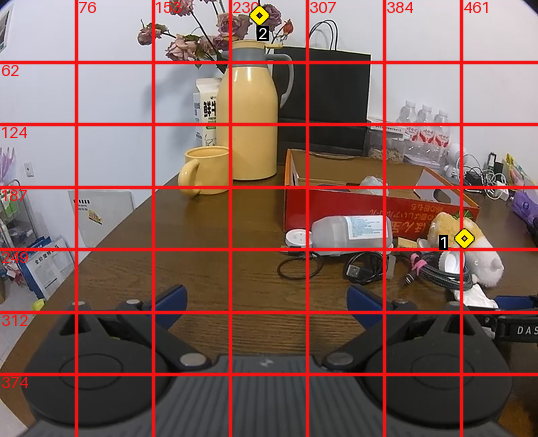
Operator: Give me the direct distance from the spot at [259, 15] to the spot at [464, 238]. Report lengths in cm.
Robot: 59.1 centimetres
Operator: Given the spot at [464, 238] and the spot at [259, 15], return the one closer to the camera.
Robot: The spot at [464, 238]
